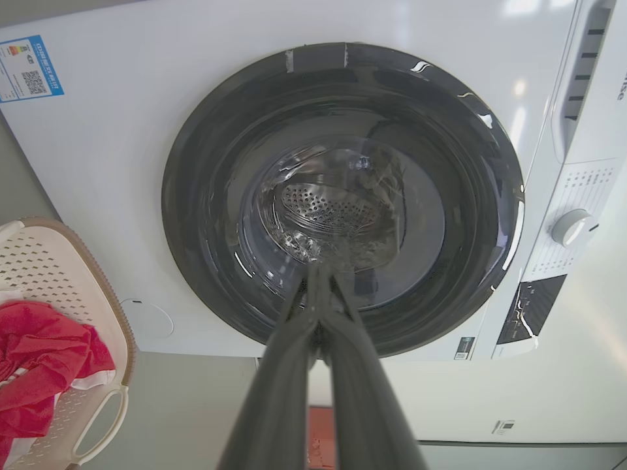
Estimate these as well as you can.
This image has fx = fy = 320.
1. Quick check: how far is the surface at (306, 62) from the surface at (159, 454)?
937 millimetres.
2. Which object has the greater depth, the surface at (435, 188) or the surface at (74, 204)?
The surface at (74, 204).
3. the surface at (188, 106) vs the surface at (166, 310), which is further away
The surface at (166, 310).
4. What's the range from the camera to the surface at (159, 454)?
788 millimetres.
5. What's the distance to the surface at (306, 62) from the camera position?
318 millimetres.
6. Does the surface at (562, 122) sit beyond the 600 millimetres mark from the camera?
No.
